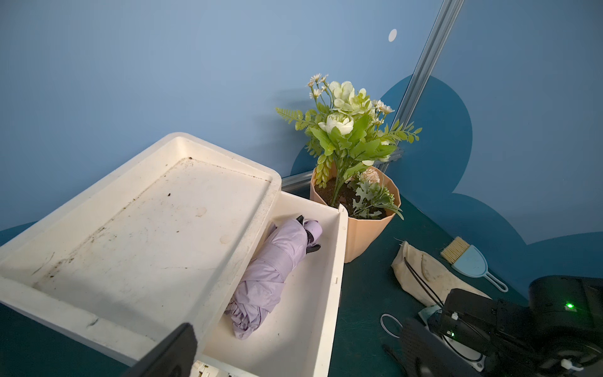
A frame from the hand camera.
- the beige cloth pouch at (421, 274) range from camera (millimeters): 526
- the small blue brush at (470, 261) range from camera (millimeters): 588
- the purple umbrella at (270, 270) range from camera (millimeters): 254
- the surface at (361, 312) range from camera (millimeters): 451
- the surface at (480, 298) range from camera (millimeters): 273
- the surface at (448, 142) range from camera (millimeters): 615
